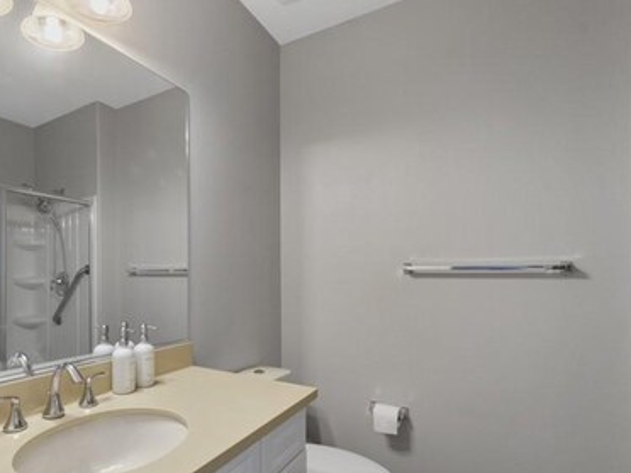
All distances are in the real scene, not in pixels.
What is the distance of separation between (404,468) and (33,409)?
160cm

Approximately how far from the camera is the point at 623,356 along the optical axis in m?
1.60

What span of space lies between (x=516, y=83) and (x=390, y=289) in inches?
36.6

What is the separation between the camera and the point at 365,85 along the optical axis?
2.06m

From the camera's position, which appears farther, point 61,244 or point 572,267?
point 572,267

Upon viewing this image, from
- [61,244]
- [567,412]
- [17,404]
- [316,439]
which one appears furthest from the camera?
[316,439]

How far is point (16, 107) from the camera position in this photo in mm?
918

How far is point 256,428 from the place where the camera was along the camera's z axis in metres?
0.85

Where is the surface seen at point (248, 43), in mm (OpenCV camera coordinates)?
(-351, -907, 1967)

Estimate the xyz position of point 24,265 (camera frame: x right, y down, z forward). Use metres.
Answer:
(-0.76, 0.07, 0.88)

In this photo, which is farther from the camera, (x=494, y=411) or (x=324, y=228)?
(x=324, y=228)

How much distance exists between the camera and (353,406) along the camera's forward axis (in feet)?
6.23

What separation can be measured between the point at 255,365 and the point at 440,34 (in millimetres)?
1677

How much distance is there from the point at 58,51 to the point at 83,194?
398 millimetres

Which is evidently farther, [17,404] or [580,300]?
[580,300]

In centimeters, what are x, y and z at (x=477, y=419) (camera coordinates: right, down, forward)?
(63, 77, 173)

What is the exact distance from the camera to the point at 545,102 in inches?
70.4

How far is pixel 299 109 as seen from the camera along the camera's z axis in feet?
7.16

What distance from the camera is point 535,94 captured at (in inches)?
71.1

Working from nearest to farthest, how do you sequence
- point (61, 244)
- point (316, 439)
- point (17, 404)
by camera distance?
1. point (17, 404)
2. point (61, 244)
3. point (316, 439)

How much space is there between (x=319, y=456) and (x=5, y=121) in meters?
1.58

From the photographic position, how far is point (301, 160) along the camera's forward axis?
2.14 m

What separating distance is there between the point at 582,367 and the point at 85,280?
1.76m
